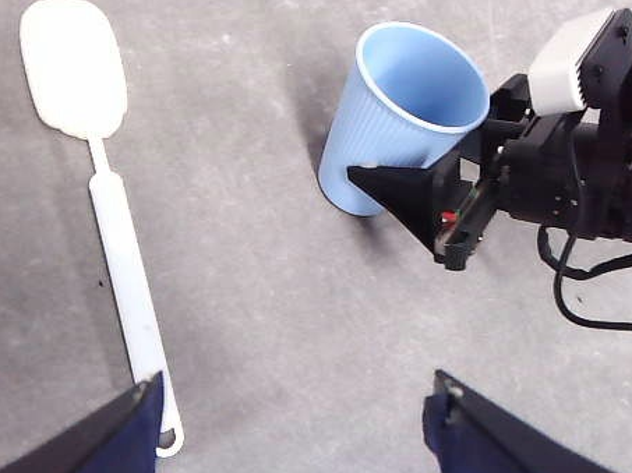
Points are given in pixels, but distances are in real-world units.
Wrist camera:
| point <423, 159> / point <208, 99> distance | 16.9 centimeters |
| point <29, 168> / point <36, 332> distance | 10.7 centimeters |
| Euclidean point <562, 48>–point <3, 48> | 34.2 centimeters |
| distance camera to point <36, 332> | 34.0 centimeters |
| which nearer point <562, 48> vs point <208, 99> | Point <562, 48> |
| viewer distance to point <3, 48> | 41.9 centimeters |
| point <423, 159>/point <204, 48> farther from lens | Point <204, 48> |
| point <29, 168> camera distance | 38.5 centimeters |
